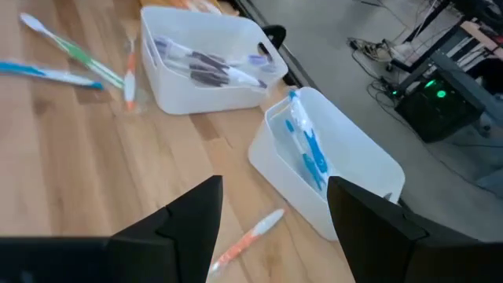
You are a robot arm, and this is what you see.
(1) How far is the fingertip position from the angled white bin @ (x=345, y=170)?
Solution: about 33.5 cm
